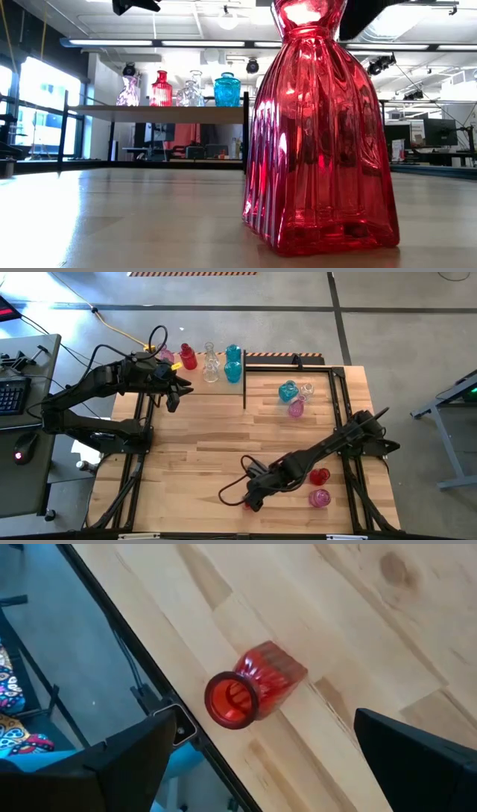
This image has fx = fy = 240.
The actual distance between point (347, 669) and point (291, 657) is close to 52 mm.
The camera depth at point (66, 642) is 1622 mm.
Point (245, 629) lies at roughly 255 mm from the camera.
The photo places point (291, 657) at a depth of 240 mm.
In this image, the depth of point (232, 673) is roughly 149 mm.
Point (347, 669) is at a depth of 225 mm.
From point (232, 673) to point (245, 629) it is 118 mm.
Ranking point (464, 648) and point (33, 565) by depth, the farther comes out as point (33, 565).
